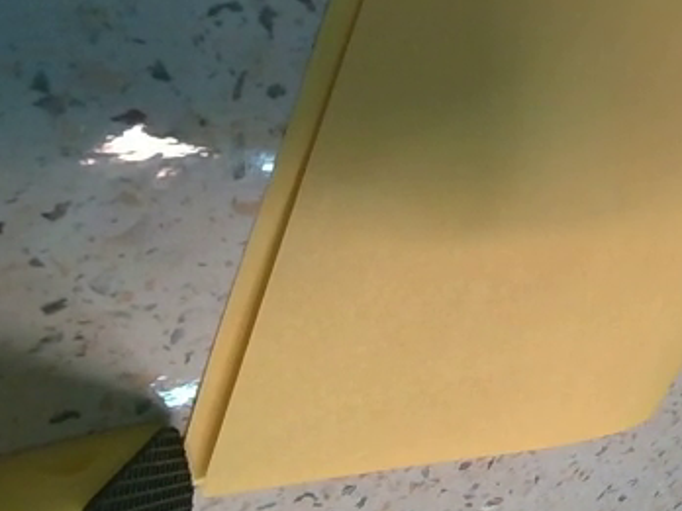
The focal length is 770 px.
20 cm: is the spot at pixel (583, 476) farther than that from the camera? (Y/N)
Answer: N
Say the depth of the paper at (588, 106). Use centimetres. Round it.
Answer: About 9 cm.
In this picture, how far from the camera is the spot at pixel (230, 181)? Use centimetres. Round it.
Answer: That's 8 cm.
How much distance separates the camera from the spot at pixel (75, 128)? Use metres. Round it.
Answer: Depth: 0.07 m.
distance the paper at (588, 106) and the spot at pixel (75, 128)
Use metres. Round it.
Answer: It comes to 0.06 m.
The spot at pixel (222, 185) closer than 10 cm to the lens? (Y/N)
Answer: Y
